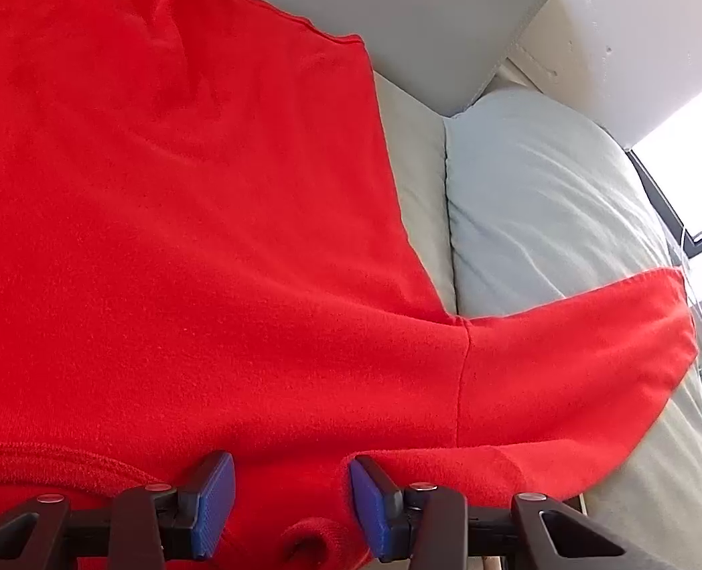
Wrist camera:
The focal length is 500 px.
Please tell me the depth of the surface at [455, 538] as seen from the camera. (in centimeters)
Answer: Approximately 7.8 cm
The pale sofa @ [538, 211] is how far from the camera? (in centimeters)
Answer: Approximately 41.5 cm
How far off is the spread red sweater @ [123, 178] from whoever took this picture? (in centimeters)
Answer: Approximately 20.7 cm
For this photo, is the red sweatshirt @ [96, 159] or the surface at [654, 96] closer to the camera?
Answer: The red sweatshirt @ [96, 159]
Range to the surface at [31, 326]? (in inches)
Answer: Approximately 5.4 in
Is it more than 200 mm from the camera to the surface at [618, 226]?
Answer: Yes
